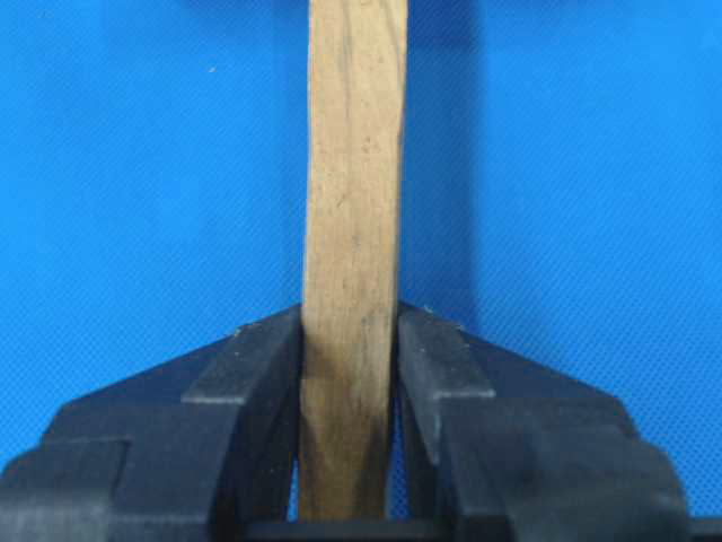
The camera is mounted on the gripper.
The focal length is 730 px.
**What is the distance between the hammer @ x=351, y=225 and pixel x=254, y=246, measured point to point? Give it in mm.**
Approx. 39 mm.

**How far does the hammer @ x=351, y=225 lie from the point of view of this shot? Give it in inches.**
Approx. 5.2 in.

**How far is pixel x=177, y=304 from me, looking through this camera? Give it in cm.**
Approx. 16.2 cm.

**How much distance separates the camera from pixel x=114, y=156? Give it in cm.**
Approx. 17.2 cm.

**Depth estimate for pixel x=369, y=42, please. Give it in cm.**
Approx. 13.3 cm.

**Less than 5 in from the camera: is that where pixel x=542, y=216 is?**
No.

